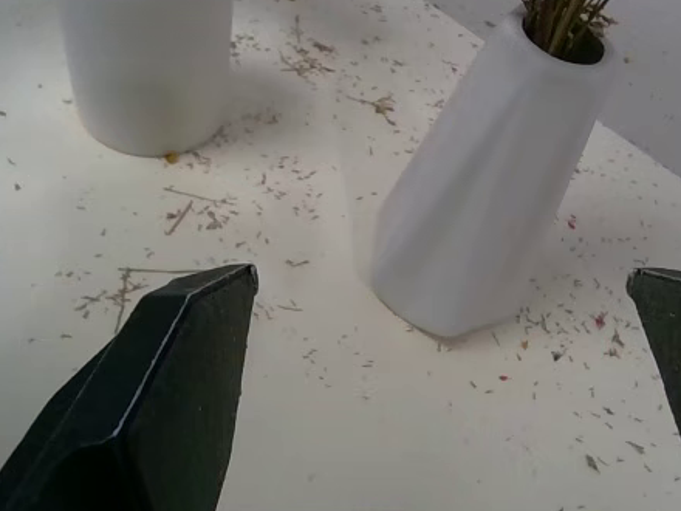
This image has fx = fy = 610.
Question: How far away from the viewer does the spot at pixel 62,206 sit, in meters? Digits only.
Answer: 0.285

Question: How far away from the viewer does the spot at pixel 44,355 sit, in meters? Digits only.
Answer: 0.245

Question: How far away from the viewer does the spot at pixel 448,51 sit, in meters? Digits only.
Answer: 0.417

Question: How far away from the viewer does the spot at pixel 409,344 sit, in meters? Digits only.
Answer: 0.277

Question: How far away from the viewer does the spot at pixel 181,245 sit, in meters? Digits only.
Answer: 0.285

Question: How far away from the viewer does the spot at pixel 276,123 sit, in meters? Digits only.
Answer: 0.344

